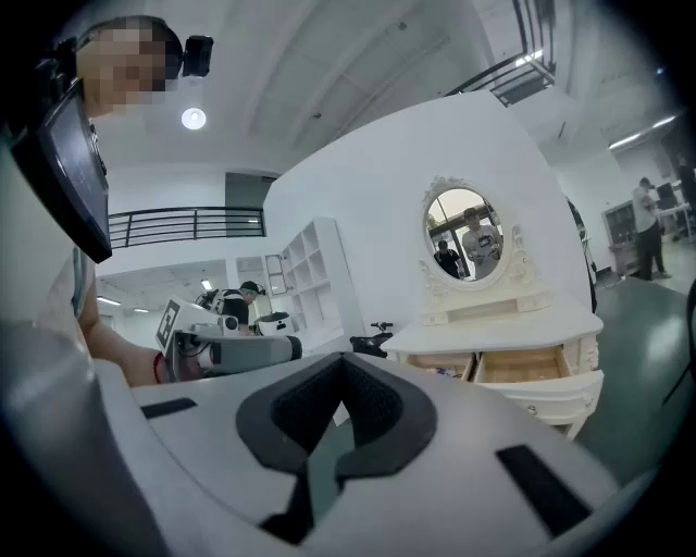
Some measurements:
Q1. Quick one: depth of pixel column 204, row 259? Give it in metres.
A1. 2.736 metres.

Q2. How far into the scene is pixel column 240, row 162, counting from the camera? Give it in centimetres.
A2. 331.1 centimetres.

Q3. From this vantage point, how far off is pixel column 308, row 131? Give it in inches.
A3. 146.2 inches.

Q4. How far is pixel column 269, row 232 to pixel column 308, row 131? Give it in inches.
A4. 128.3 inches.

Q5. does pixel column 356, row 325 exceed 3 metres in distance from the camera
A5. No.

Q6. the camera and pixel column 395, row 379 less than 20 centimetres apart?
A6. Yes.

